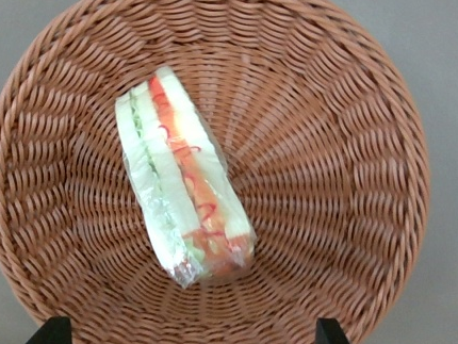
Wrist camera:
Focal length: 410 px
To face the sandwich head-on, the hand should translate 12 millimeters left and 49 millimeters up.
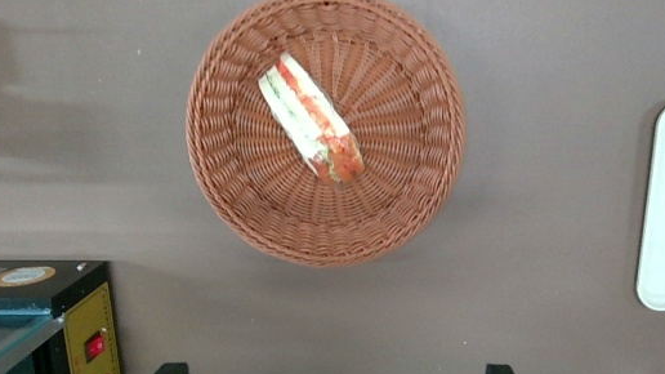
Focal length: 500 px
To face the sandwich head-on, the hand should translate 51 millimeters left and 88 millimeters up.
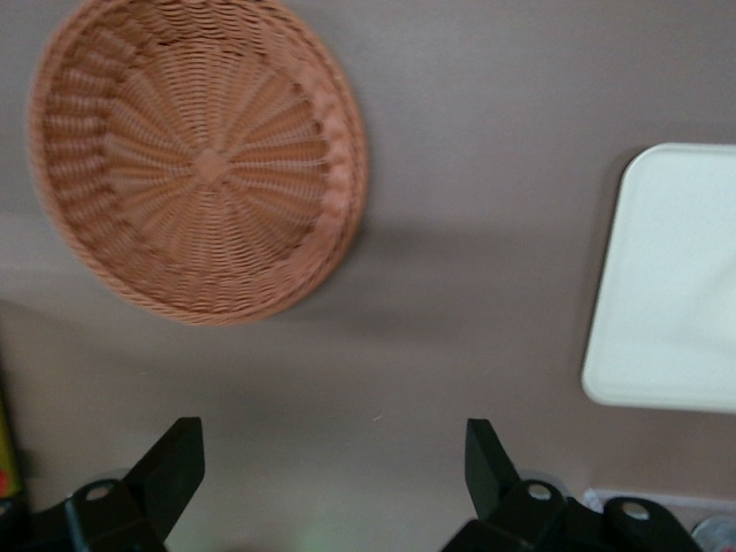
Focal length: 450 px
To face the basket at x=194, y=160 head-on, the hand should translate 154 millimeters left and 123 millimeters up.
